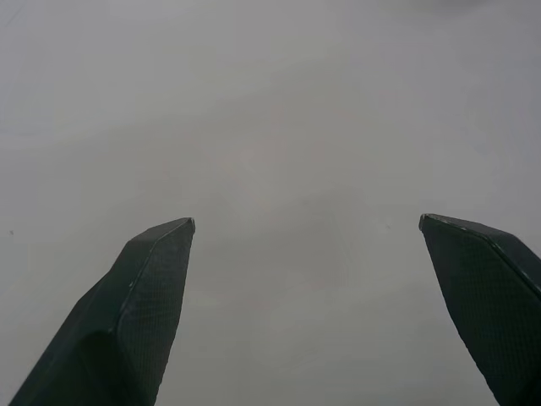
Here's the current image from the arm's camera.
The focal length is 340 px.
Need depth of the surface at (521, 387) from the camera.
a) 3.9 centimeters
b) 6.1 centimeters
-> b) 6.1 centimeters
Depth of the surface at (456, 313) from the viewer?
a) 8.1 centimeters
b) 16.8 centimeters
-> a) 8.1 centimeters
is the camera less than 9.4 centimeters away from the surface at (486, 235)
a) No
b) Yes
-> b) Yes
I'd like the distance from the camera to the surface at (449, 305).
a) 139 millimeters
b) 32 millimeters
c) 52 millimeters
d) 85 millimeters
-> d) 85 millimeters
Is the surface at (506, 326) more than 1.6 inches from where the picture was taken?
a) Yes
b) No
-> a) Yes
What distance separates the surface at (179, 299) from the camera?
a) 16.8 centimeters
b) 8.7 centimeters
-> b) 8.7 centimeters
